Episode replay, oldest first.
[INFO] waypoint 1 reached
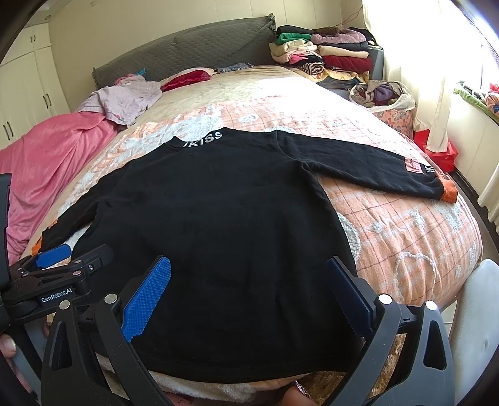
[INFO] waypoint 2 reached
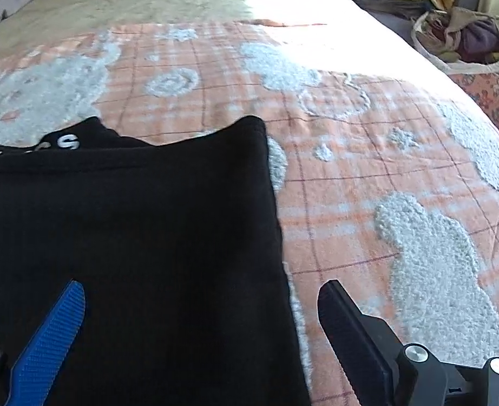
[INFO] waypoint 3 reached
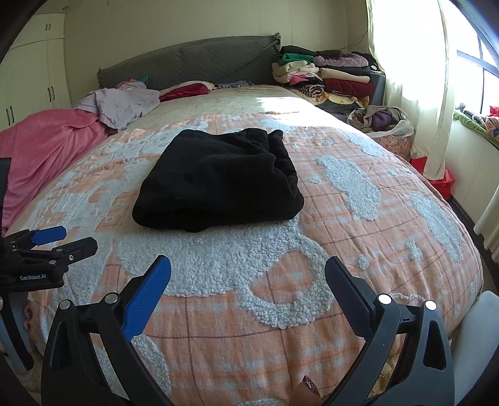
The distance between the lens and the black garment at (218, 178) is 0.216 m.
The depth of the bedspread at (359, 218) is 0.217 m.
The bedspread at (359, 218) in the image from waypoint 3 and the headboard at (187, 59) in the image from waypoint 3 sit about 2.185 m from each other.
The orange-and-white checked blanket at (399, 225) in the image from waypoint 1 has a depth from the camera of 0.208 m.
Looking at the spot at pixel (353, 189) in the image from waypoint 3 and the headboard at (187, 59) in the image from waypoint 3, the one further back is the headboard at (187, 59) in the image from waypoint 3.
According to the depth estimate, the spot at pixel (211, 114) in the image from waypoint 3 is 0.710 m from the camera.
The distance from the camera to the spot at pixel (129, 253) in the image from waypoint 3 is 0.188 m.
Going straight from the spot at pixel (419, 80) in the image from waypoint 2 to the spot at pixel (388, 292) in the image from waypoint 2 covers 0.337 m.
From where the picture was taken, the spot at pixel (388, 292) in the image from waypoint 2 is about 0.185 m away.
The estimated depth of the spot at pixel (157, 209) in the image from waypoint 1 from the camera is 0.277 m.
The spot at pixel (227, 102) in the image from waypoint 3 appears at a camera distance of 0.916 m.
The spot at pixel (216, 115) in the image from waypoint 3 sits 0.669 m from the camera.
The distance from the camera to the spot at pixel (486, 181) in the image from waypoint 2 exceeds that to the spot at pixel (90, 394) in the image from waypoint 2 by 0.135 m.
